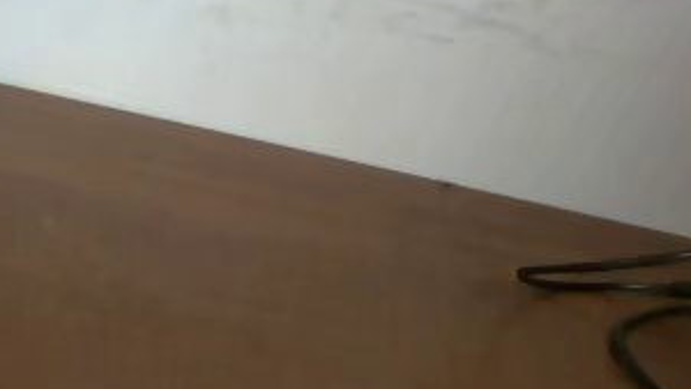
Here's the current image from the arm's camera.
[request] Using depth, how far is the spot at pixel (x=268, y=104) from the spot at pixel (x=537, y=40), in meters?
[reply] The 3D distance between the spot at pixel (x=268, y=104) and the spot at pixel (x=537, y=40) comes to 0.208 metres.
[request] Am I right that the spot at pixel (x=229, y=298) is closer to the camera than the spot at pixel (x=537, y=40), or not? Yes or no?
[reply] Yes
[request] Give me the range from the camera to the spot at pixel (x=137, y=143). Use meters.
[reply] The camera sees the spot at pixel (x=137, y=143) at a depth of 0.567 metres.
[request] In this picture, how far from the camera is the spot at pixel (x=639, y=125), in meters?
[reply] Along the camera's viewing axis, the spot at pixel (x=639, y=125) is 0.629 metres out.
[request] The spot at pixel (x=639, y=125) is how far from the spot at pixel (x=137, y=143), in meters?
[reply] The distance of the spot at pixel (x=137, y=143) from the spot at pixel (x=639, y=125) is about 0.386 metres.
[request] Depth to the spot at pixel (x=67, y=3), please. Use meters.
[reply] The depth of the spot at pixel (x=67, y=3) is 0.577 metres.
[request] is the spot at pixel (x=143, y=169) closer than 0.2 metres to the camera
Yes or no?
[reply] No
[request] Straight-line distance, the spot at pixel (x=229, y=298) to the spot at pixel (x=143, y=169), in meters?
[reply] The spot at pixel (x=229, y=298) and the spot at pixel (x=143, y=169) are 0.159 metres apart.
